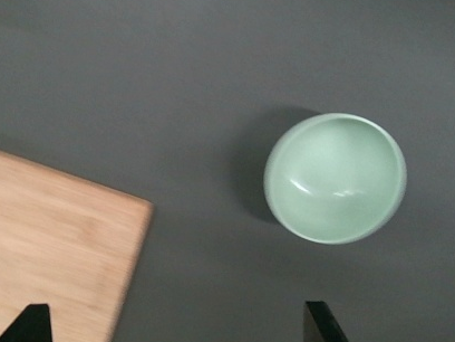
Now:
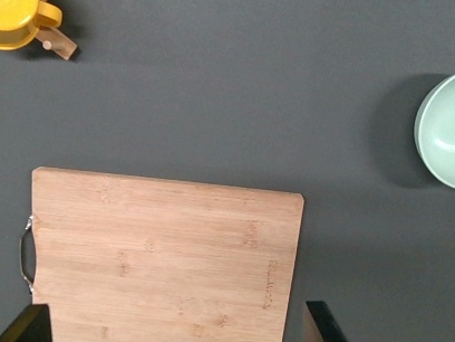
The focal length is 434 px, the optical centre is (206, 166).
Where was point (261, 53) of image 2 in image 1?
[132, 43]
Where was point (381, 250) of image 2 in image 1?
[222, 276]
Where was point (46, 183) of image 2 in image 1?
out of view
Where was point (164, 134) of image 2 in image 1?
[14, 106]
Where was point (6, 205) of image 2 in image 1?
out of view
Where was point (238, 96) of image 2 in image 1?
[100, 84]
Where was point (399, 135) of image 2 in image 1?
[261, 164]
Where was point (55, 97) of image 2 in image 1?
out of view
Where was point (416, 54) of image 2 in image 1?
[294, 84]
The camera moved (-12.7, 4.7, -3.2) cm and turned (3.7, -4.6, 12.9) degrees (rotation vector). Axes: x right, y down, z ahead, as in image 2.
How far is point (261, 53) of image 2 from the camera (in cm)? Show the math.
In image 1: (132, 43)
Lens distortion: small
Corrected for the turn = (132, 43) rotated by (-3.7, 4.6, -12.9) degrees = (146, 89)
Shift in x = 146 - 261 = -115 px
Pixels from centre = 146 - 206 = -60 px
Depth = (focal length * move right - pixels from centre * move ahead) / shift = (434 * (-12.7) - (-60) * (-3.2)) / (-115) = (-5511.8 - 192) / (-115) = -5703.8 / (-115) = 49.6 cm
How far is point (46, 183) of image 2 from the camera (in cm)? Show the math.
In image 1: out of view, so can't triangulate
Depth by eye ~ 52.9 cm
